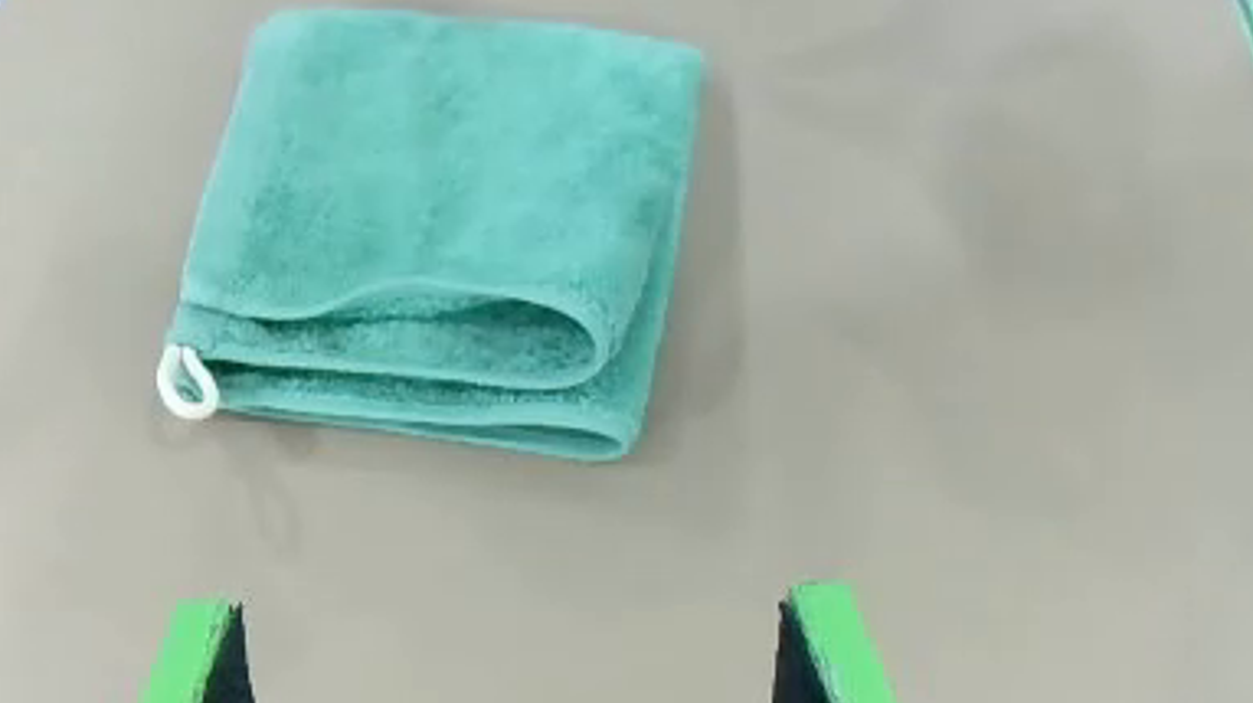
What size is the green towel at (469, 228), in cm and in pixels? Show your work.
Real span ≈ 17.7 cm
Edges: (207, 191), (677, 258)
Span in pixels = √((677 − 207)² + (258 − 191)²) = 475 px
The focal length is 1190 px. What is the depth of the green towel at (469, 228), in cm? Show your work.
Distance from the camera = focal length × real span / span in pixels = 1190 × 17.7 / 475 = 44.3 cm
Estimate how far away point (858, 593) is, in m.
0.363
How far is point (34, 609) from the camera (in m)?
0.385
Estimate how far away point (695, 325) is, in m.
0.417
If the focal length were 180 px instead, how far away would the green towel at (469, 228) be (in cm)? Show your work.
Distance from the camera = focal length × real span / span in pixels = 180 × 17.7 / 475 = 6.7 cm
